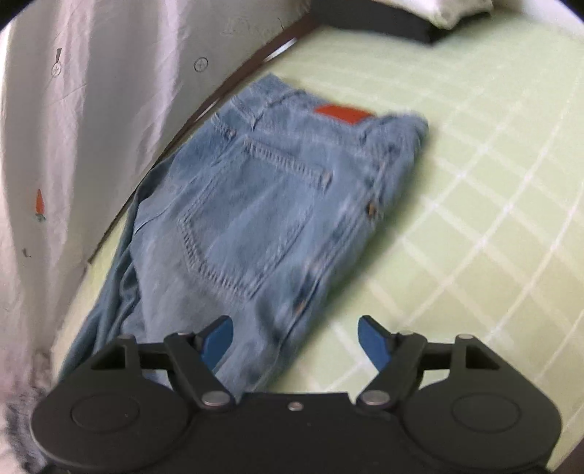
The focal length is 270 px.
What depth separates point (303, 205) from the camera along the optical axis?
8.57 inches

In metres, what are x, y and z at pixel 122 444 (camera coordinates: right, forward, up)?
(-0.034, 0.034, -0.037)

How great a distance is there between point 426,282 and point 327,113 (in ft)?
0.635

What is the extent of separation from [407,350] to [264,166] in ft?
0.752

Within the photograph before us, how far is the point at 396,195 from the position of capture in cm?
18.2

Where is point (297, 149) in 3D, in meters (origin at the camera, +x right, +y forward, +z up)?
(-0.001, 0.240, 0.098)

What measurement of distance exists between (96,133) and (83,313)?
0.370 metres

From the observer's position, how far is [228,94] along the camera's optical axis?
1.530ft

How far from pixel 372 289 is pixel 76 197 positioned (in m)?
0.560

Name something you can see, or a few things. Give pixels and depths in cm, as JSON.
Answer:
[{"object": "jeans", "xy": [255, 204], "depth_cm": 24.7}, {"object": "green checked sheet", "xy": [492, 175], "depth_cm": 16.7}]

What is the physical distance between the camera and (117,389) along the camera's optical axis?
0.050 m

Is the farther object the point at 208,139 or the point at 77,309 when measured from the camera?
the point at 77,309

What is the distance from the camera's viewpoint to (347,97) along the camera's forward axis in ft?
0.944

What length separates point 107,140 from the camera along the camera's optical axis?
37.6 cm

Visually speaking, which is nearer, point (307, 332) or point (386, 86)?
point (307, 332)

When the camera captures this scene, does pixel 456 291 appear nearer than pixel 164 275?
Yes

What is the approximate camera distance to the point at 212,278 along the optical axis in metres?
0.231

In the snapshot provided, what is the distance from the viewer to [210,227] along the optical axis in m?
0.260
